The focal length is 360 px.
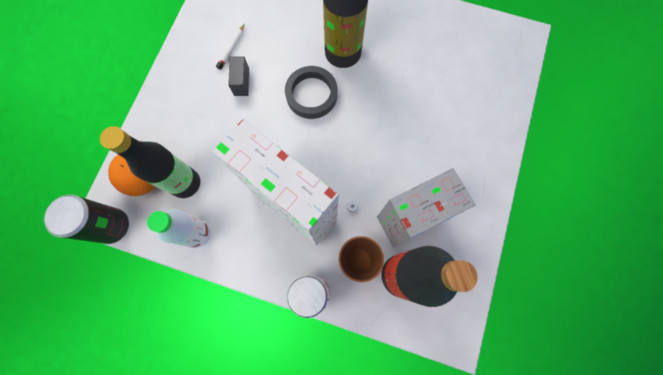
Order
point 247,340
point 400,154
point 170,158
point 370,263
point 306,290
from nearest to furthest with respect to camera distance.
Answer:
point 306,290, point 170,158, point 370,263, point 400,154, point 247,340

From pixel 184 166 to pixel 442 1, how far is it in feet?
2.068

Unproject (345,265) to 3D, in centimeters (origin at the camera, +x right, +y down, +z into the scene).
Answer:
(2.5, 13.6, 63.2)

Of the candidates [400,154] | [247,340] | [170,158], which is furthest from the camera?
[247,340]

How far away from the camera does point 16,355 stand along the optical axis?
3.960 ft

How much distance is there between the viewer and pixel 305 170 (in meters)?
0.449

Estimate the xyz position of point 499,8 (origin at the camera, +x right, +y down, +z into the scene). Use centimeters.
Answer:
(70.7, -75.7, 152.3)

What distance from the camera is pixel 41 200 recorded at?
1.332 m

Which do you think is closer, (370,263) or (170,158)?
(170,158)

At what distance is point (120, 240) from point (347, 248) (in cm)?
41.1

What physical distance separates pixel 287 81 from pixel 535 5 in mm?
1373

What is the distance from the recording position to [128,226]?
2.153 feet

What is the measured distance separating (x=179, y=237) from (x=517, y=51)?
0.739 metres

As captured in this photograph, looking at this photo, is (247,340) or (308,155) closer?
(308,155)

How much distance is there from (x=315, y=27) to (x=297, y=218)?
495 mm

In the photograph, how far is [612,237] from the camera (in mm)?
1294

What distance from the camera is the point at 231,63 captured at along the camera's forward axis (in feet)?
2.267

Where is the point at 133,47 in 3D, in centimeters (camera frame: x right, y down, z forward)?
(-81.4, -57.7, 148.4)

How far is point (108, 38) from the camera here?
149.3 cm

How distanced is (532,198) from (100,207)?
4.395 ft

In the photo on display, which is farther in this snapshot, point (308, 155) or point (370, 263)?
point (308, 155)

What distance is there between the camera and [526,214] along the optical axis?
4.312ft

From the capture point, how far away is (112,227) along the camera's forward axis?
2.000ft
